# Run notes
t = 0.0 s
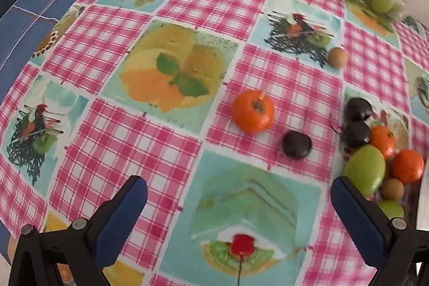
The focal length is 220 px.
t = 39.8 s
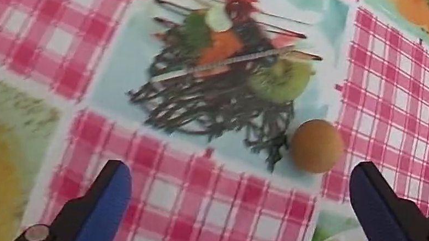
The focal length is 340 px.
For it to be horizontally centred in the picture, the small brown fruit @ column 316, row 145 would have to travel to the left.
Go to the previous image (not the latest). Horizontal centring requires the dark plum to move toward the left.
